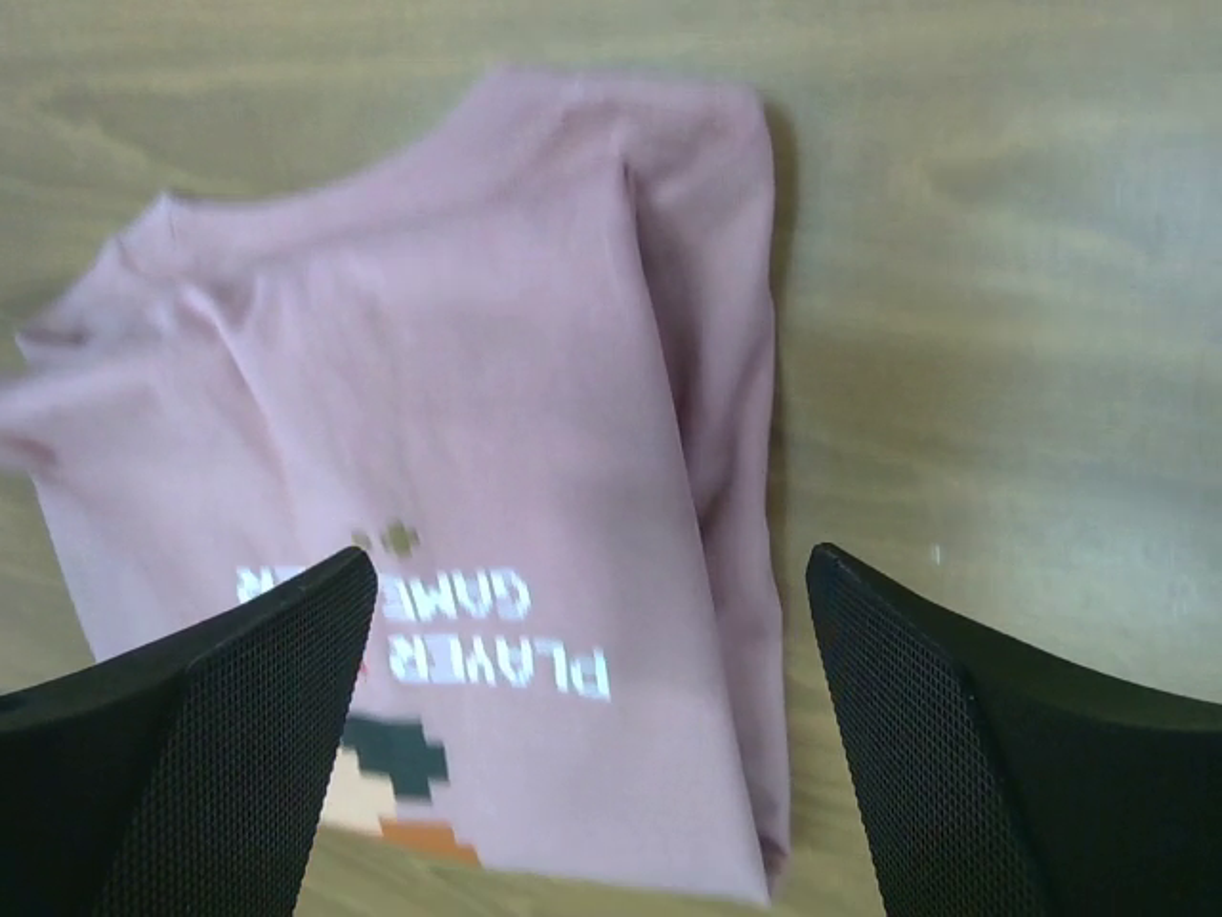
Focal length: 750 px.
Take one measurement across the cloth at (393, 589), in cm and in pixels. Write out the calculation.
Physical size: about 21.4 cm
Opposite edges: (382, 162), (400, 836)
Size in the image = sqrt((400 - 382)^2 + (836 - 162)^2) = 674 px
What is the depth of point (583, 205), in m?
0.181
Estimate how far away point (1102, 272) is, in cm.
16.4
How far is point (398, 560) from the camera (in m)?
0.226
